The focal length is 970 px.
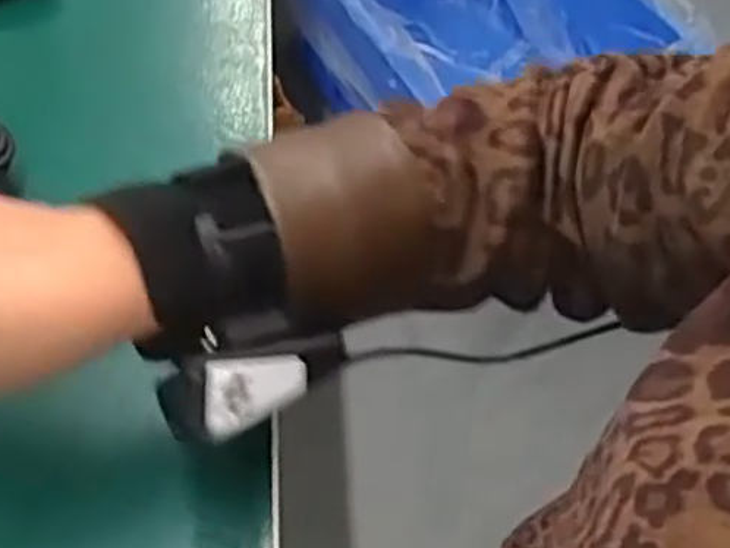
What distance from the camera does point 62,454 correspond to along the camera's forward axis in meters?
0.439

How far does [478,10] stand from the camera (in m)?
1.636

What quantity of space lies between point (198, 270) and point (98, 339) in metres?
0.044

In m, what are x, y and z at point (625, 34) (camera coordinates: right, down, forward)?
(0.374, -0.349, 1.412)

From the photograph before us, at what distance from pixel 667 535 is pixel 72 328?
19.2cm

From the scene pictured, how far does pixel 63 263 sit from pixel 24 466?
0.153 meters

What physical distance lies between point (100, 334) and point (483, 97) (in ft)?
0.569

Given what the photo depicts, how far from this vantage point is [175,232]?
0.341 m

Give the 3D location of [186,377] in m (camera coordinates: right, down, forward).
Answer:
(-0.064, 0.036, 0.342)

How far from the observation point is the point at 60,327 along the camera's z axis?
31.8 centimetres

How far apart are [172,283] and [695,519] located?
0.189m

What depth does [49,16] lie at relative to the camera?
575mm

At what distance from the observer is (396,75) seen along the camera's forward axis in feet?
4.251

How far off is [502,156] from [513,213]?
0.073 ft

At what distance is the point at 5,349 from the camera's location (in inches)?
12.28

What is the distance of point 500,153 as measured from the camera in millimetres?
372

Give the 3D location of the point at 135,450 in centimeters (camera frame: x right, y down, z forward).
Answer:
(-10.7, 8.2, 45.0)

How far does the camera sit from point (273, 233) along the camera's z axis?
1.117 feet
